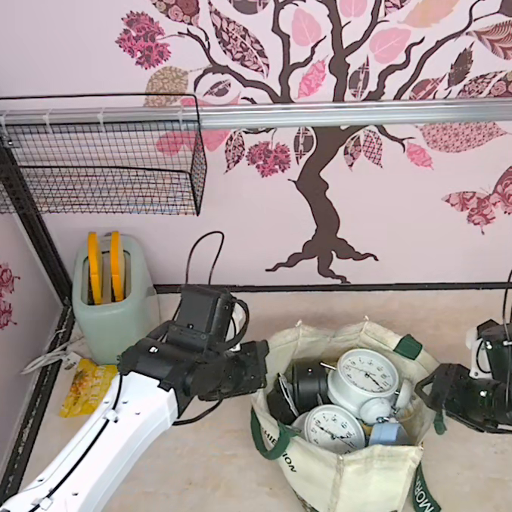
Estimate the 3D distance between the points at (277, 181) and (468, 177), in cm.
37.9
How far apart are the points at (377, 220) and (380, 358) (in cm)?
39.0
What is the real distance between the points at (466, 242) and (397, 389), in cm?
51.0
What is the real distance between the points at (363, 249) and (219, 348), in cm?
62.4
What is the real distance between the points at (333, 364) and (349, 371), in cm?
2.8
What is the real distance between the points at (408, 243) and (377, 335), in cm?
41.7
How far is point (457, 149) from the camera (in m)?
1.042
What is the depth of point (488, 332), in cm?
66.4
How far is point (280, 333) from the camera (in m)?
0.854
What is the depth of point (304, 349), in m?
0.914
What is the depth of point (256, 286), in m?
1.278
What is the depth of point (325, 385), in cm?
88.0
